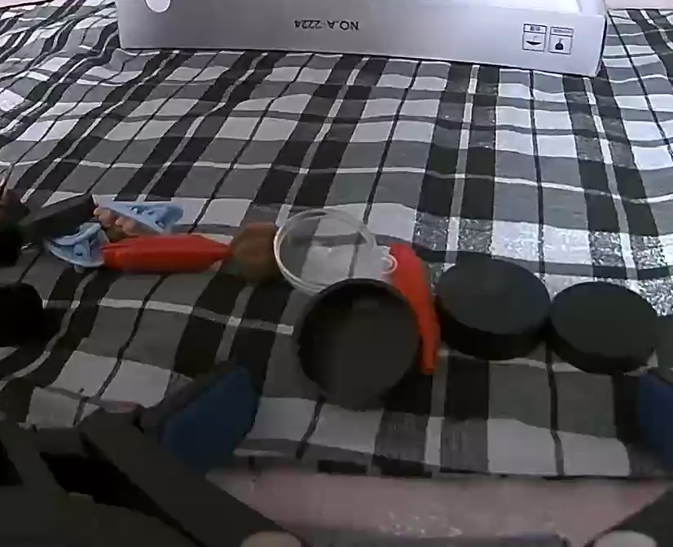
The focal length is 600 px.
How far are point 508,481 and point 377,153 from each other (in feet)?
0.487

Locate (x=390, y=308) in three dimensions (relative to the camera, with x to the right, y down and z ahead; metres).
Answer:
(0.014, 0.009, 0.158)

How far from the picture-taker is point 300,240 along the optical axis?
0.203 m

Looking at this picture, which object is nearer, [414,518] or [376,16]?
[414,518]

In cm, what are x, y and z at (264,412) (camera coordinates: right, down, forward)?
(-1.9, 3.6, 15.3)

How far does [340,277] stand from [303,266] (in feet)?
0.044

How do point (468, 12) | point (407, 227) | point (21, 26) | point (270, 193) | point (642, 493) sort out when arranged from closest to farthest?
1. point (642, 493)
2. point (407, 227)
3. point (270, 193)
4. point (468, 12)
5. point (21, 26)

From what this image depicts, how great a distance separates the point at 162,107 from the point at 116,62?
92 millimetres

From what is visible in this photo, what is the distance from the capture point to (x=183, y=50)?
0.356 m

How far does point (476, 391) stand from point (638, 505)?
0.051 meters

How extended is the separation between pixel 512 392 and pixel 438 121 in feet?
0.474

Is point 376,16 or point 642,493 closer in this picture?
point 642,493

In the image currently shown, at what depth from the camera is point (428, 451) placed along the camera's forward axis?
14.0 centimetres

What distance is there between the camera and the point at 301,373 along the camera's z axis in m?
0.160

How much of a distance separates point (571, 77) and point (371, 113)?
115mm

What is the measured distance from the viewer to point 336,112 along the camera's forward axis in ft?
0.902

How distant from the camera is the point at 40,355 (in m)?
0.176

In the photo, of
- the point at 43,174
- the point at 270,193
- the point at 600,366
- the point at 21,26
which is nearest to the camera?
the point at 600,366

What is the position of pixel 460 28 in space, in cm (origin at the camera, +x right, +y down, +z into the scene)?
(6.3, -13.0, 29.8)

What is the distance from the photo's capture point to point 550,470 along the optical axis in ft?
0.431

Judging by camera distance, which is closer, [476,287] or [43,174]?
[476,287]

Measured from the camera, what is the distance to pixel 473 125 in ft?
0.841

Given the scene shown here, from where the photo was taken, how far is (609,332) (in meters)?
0.157
